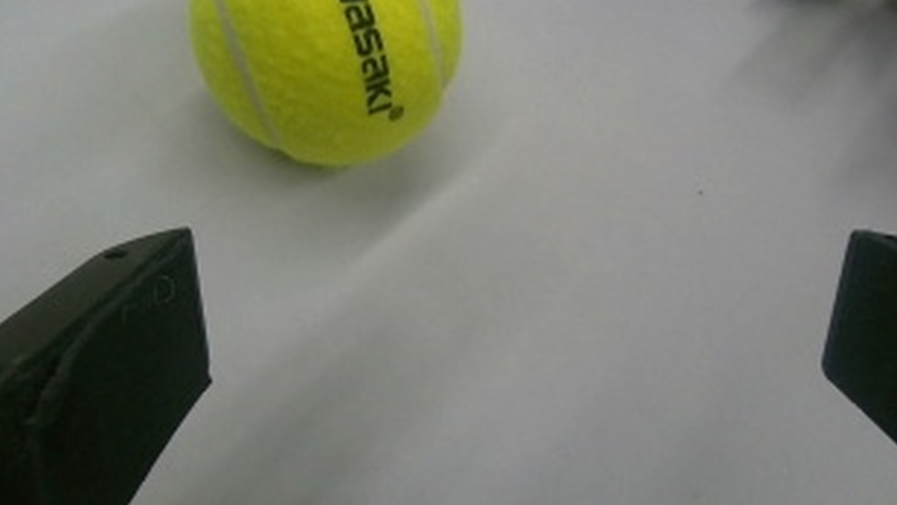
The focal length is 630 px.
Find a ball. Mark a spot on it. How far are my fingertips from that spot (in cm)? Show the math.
Where the fingertips would meet: at (504, 277), depth ≈ 11.2 cm
Ball: at (326, 1), depth ≈ 12.6 cm
Ahead = object depth - fingertip depth = 12.6 - 11.2 = 1.4 cm
Right of the fingertips ≈ -3.4 cm
Down from the fingertips ≈ -5.5 cm
Distance = √(ahead² + right² + down²) = √(1.4² + (-3.4)² + (-5.5)²) = 6.6 cm
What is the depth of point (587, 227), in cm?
19.1
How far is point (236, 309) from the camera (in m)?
0.153
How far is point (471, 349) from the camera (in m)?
0.164
